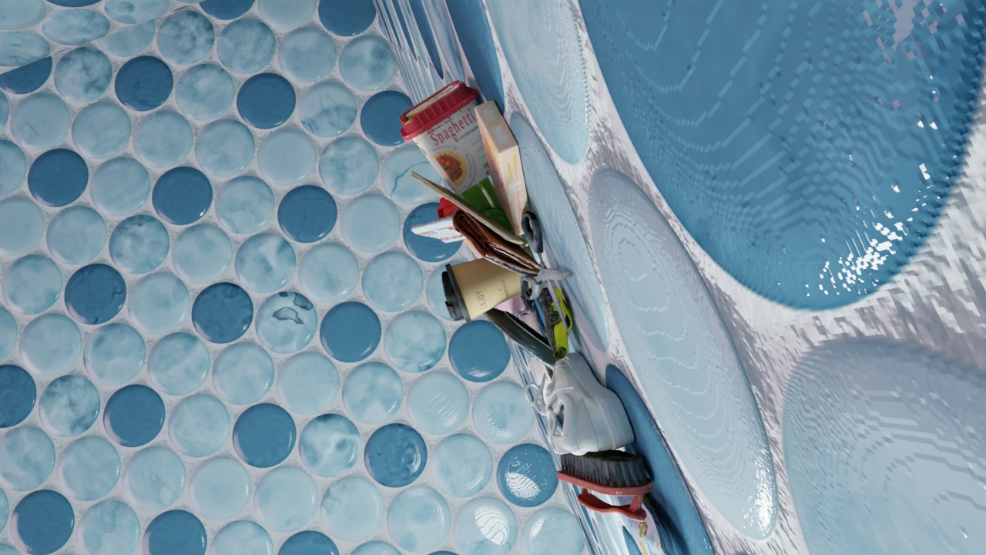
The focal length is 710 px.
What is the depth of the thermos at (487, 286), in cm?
105.1
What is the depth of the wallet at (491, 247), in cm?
98.0
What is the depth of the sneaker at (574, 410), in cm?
86.2
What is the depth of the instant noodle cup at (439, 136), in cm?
97.2
